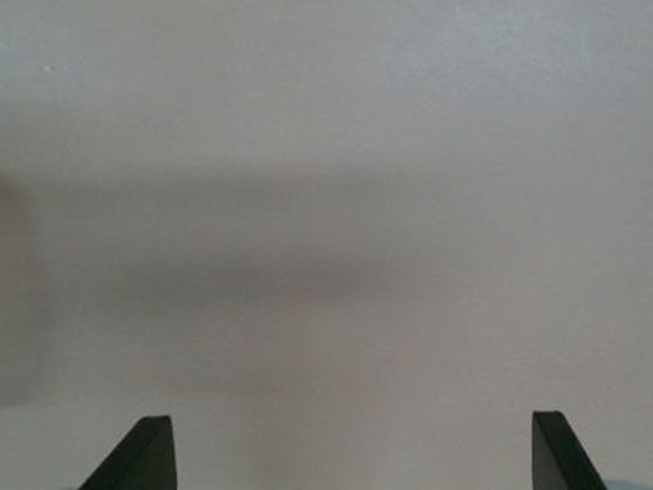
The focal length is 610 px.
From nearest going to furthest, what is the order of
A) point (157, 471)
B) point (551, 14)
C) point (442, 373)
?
point (157, 471)
point (551, 14)
point (442, 373)

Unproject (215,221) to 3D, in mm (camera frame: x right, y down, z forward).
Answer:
(-107, -24, 609)

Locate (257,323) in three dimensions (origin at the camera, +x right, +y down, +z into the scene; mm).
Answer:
(-67, 78, 629)

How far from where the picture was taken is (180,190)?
0.605 metres

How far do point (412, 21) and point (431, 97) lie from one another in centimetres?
7.2

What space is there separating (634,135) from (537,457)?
0.486 m

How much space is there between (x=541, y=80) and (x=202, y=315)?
15.86 inches

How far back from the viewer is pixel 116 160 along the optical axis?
606 mm

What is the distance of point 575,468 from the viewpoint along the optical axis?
118 millimetres

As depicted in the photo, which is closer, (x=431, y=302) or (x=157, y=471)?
(x=157, y=471)

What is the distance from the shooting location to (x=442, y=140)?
1.836 ft

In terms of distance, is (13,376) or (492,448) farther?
(13,376)

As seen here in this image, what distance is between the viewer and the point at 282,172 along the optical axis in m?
0.588

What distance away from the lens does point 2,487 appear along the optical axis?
0.714 m

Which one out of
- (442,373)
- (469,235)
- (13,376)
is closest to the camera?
(469,235)

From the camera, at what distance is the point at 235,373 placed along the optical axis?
0.646m

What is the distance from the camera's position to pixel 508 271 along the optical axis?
582 mm

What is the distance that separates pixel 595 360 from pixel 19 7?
2.141ft

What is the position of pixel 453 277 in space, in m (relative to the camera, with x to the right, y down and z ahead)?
(0.126, 0.032, 0.591)

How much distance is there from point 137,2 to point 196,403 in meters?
0.402

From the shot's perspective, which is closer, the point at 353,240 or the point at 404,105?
the point at 404,105

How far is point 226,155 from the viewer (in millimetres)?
591

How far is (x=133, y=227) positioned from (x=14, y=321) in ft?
0.543
